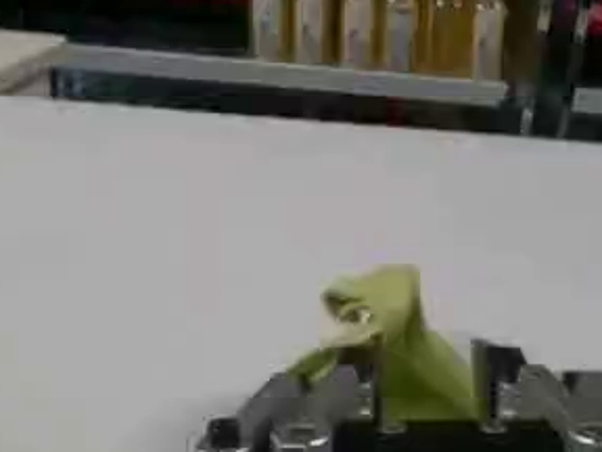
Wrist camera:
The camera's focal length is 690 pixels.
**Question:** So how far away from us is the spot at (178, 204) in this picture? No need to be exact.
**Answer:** 47cm.

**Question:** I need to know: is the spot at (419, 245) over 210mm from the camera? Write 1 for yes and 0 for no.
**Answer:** 1

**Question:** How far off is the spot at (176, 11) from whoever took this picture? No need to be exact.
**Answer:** 114cm.

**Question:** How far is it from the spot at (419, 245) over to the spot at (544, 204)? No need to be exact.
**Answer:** 13cm.

